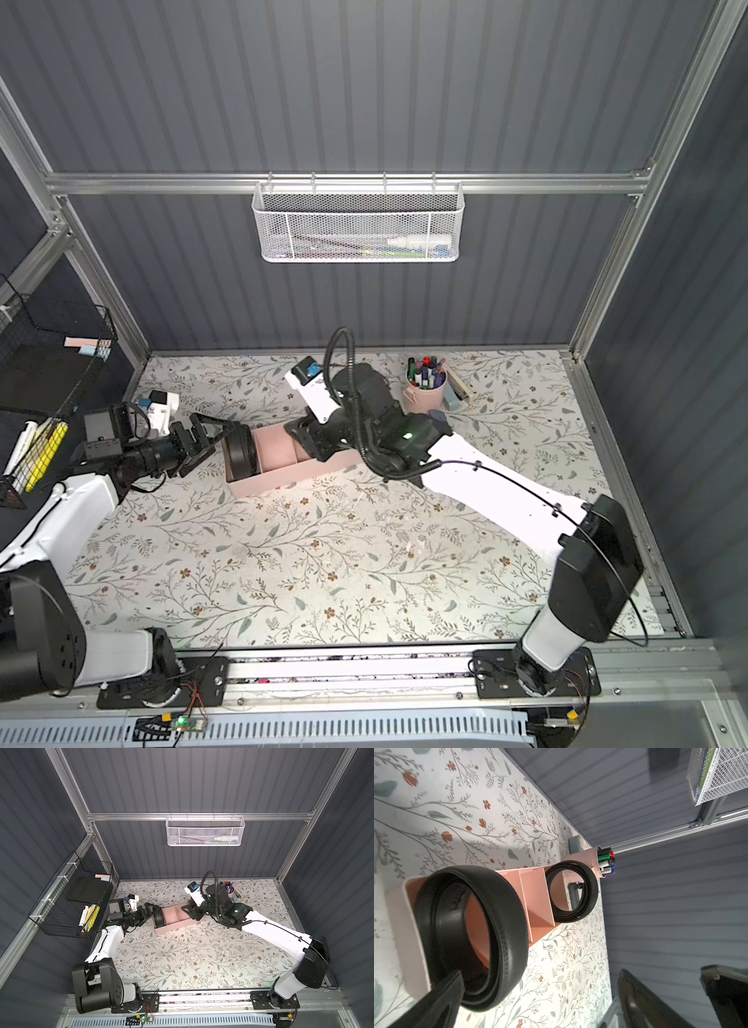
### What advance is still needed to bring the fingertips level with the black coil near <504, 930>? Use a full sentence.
Looking down the gripper's axis, the fingertips are behind the black coil near <504, 930> by 2.5 cm.

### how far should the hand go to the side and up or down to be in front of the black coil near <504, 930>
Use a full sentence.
Aligning the claw with the black coil near <504, 930> in the end effector's frame takes 2.5 cm left and 1.2 cm up.

